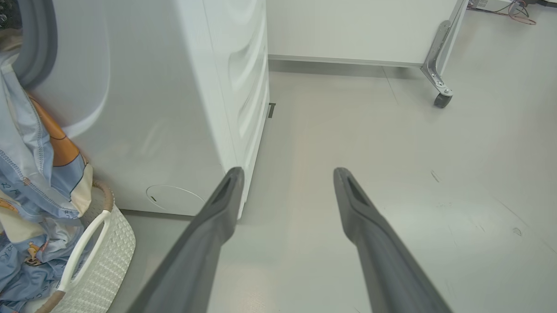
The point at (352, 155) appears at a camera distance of 632 mm.
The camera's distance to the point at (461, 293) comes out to 377 mm.
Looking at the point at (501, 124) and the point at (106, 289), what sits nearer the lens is the point at (106, 289).
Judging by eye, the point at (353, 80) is 955 mm from the camera.
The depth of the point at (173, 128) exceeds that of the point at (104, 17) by 85 mm.
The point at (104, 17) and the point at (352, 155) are 574 mm apart.
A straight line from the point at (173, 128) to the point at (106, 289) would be 291 mm long.
